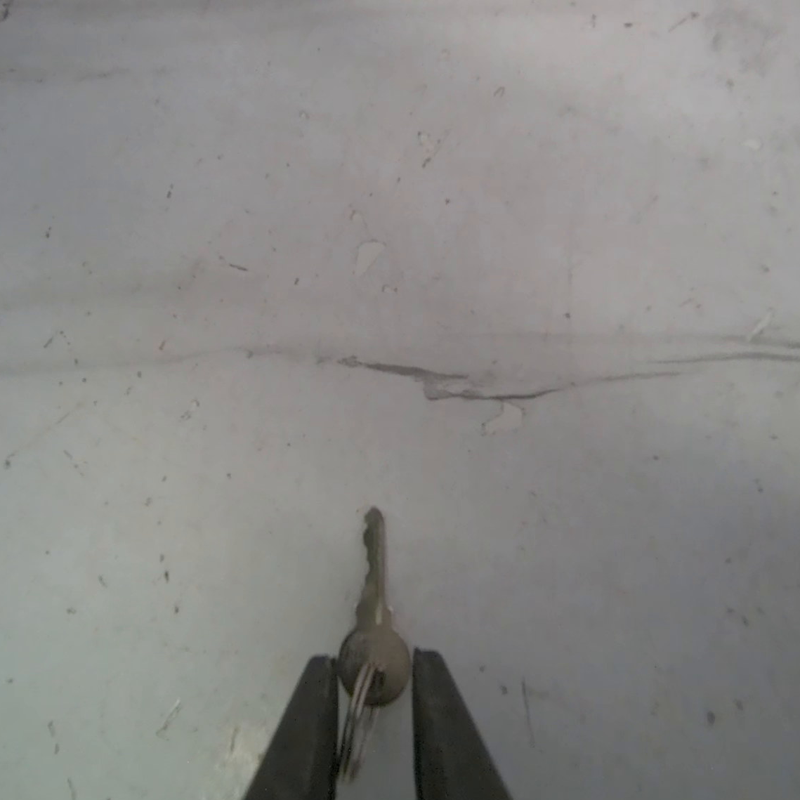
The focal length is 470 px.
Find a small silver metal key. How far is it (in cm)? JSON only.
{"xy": [375, 654], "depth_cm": 10.7}
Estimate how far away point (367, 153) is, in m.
0.139
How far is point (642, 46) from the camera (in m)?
0.137
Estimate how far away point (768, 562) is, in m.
0.105
